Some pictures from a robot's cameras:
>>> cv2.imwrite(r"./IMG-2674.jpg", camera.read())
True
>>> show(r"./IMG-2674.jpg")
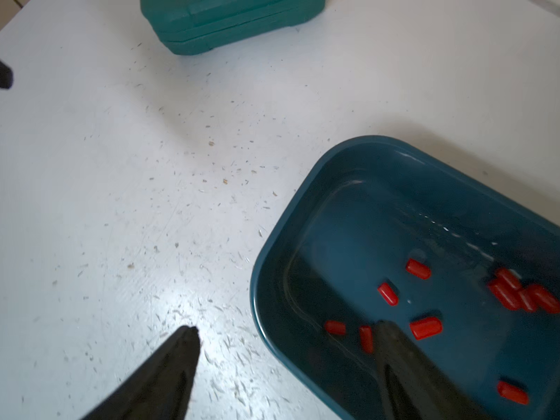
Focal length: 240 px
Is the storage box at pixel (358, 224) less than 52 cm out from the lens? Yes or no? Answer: Yes.
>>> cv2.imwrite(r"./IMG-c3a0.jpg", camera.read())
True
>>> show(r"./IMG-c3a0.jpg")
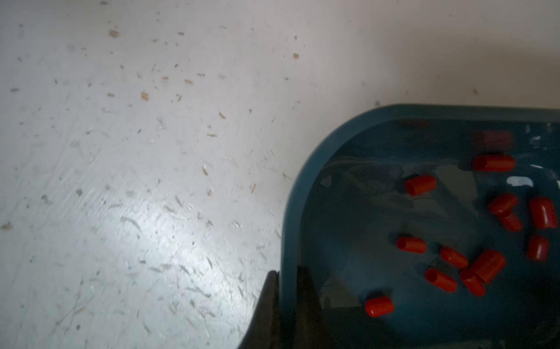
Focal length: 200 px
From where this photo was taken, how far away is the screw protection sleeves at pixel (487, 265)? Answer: Approximately 14.4 cm.
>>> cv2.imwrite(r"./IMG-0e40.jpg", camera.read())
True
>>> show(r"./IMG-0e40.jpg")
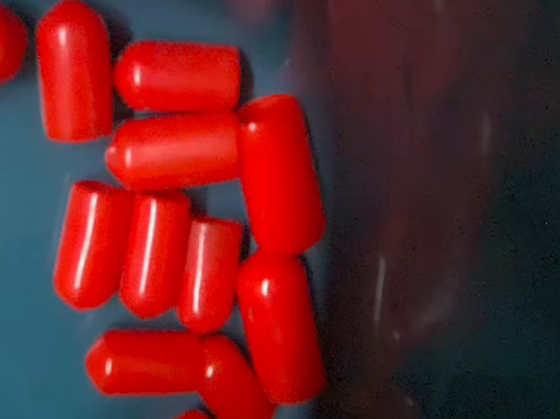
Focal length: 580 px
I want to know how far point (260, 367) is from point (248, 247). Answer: Approximately 1.9 cm.
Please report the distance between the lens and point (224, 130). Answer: Approximately 9.2 cm.
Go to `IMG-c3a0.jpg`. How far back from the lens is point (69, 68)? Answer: Approximately 13.6 cm.
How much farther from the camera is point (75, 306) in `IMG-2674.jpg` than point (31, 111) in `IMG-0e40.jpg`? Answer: 16.7 cm.
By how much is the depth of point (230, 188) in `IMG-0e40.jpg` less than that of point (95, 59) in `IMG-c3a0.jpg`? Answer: 4.1 cm.
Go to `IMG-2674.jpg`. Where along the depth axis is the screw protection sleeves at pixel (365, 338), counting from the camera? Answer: Approximately 20.6 cm.
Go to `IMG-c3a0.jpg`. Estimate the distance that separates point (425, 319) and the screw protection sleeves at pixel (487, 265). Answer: Approximately 5.9 cm.
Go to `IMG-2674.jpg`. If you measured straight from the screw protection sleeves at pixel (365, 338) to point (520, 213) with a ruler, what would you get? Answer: Approximately 14.1 cm.
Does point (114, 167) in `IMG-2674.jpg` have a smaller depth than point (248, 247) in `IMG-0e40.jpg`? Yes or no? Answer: No.
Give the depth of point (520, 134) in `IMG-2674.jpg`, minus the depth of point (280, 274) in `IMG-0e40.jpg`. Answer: 12.6 cm.
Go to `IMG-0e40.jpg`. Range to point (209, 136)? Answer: Approximately 9.1 cm.
